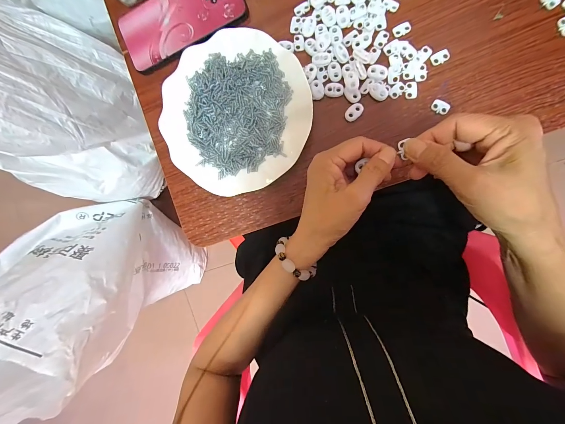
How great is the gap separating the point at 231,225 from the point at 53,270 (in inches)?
16.09

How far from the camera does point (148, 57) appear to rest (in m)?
0.322

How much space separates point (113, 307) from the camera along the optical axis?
484mm

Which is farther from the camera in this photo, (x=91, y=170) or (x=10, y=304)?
(x=91, y=170)

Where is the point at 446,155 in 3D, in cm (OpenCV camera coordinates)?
(13.1, -4.5, 19.7)

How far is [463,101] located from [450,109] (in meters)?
0.017

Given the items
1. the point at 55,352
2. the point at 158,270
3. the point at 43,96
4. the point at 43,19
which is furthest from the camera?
the point at 158,270

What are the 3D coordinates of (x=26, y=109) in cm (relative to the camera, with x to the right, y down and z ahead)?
(-43.7, -17.5, 42.1)

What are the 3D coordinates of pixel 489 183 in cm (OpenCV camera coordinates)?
(15.0, -2.1, 17.9)

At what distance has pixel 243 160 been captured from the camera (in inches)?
12.17

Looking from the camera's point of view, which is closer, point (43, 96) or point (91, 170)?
point (43, 96)

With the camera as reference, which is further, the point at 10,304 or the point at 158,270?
the point at 158,270

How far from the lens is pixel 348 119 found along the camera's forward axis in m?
0.297

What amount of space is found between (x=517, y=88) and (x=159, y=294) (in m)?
0.884

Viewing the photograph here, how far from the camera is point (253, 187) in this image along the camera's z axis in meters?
0.298

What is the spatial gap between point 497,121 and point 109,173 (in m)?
0.739

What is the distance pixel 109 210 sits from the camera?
0.679 meters

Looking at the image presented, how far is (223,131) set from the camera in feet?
1.036

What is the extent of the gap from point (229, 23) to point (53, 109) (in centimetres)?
38.2

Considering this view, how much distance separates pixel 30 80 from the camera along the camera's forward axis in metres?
0.428

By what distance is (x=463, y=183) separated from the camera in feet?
0.616

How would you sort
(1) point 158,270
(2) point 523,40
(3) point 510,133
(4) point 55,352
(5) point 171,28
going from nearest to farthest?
(3) point 510,133 < (2) point 523,40 < (5) point 171,28 < (4) point 55,352 < (1) point 158,270

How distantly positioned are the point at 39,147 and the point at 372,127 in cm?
58.0
